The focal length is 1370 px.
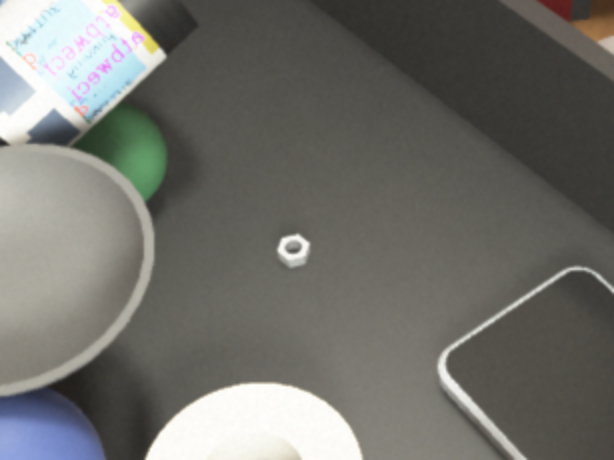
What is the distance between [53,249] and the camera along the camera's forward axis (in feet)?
1.43

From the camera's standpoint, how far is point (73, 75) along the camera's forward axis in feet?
1.46

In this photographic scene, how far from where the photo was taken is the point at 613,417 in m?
0.43

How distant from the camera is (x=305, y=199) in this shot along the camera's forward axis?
1.656 ft

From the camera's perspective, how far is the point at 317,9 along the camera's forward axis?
0.56m

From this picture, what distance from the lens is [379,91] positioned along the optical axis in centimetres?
53.5

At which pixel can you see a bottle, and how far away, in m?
(31, 67), 0.442 m

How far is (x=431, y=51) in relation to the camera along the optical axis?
514 millimetres
